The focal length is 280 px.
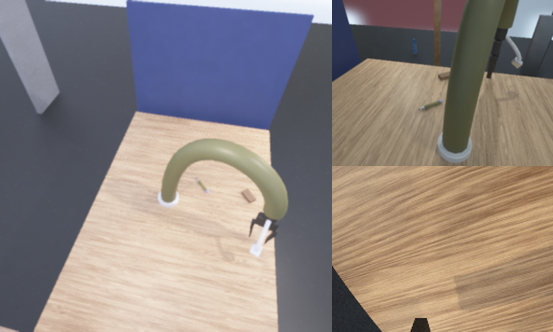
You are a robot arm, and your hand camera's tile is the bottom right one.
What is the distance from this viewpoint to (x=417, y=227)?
110 mm

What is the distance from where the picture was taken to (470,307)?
0.13 m

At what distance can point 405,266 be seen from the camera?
0.12 m

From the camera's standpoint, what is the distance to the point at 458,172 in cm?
9.6

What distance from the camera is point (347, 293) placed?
1.42 metres

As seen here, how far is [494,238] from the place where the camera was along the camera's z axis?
107 mm

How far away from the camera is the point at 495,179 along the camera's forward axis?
95mm
